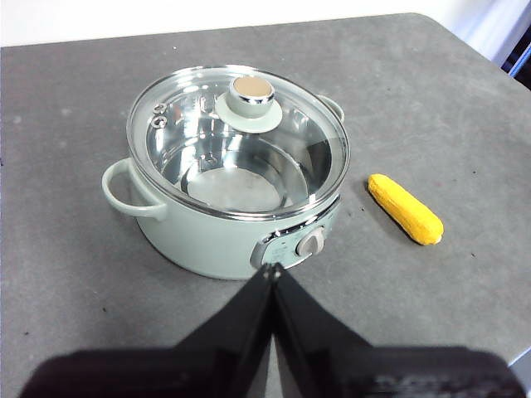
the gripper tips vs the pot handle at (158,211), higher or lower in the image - lower
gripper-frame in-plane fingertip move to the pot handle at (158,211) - left 10.6 cm and down 6.1 cm
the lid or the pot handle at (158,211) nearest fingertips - the pot handle
